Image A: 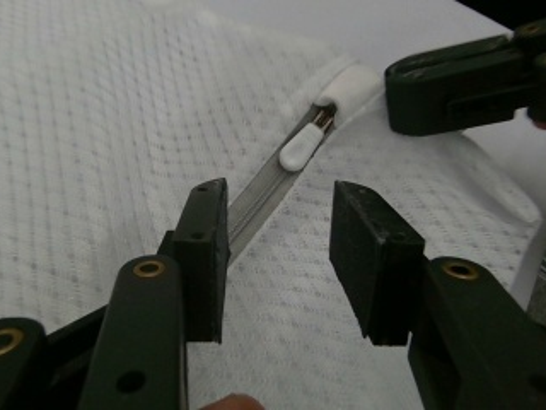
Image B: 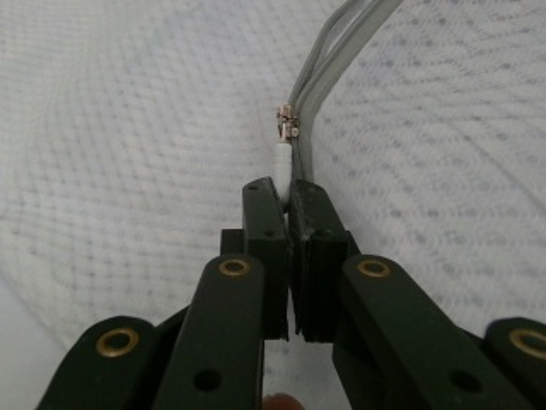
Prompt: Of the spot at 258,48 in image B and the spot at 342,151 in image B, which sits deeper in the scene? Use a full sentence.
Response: Between the spot at 258,48 in image B and the spot at 342,151 in image B, the more distant from the lens is the spot at 258,48 in image B.

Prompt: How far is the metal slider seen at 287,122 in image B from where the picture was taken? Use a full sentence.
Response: Measured from the camera, the metal slider seen at 287,122 in image B is 4.9 inches away.

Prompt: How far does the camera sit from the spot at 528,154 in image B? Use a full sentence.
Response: Along the camera's viewing axis, the spot at 528,154 in image B is 5.4 inches out.

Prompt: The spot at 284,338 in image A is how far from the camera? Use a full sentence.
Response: The camera sees the spot at 284,338 in image A at a depth of 5.4 inches.

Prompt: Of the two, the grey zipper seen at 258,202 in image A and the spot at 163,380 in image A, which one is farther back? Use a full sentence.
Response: Depth comparison of the grey zipper seen at 258,202 in image A and the spot at 163,380 in image A: the farther is the grey zipper seen at 258,202 in image A.

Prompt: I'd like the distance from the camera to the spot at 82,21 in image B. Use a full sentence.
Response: Measured from the camera, the spot at 82,21 in image B is 8.1 inches away.

